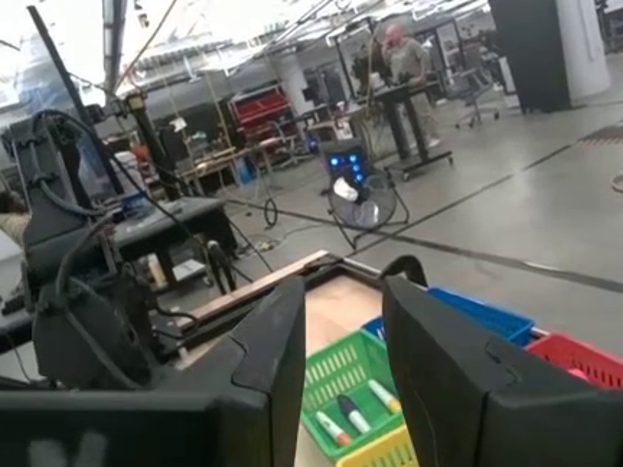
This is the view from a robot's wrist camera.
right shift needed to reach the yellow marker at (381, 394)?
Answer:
yes
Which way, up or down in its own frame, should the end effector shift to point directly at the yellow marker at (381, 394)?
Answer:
down
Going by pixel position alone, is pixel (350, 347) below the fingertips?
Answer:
yes
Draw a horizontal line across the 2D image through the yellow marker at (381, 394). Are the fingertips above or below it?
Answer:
above
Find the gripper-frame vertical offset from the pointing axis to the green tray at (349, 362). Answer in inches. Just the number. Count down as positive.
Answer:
11.2
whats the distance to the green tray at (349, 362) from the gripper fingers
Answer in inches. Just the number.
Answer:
17.3
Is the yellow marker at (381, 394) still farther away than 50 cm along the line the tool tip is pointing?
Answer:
no
